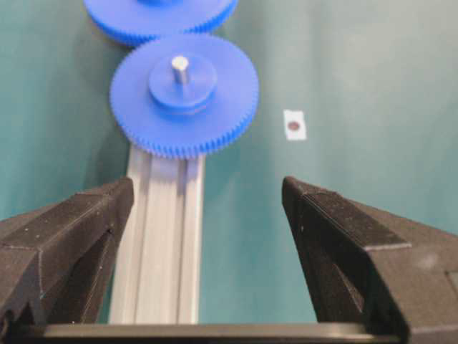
Prompt: Looking at the picture, what's the actual width of the small gear?
[1] 121 mm
[2] 56 mm
[3] 262 mm
Response: [1] 121 mm

Prompt: Give me the depth of the shaft.
[1] 1253 mm
[2] 348 mm
[3] 2376 mm
[4] 661 mm
Response: [2] 348 mm

Prompt: Find the distance between the small gear and the camera.
[1] 365 mm
[2] 242 mm
Response: [1] 365 mm

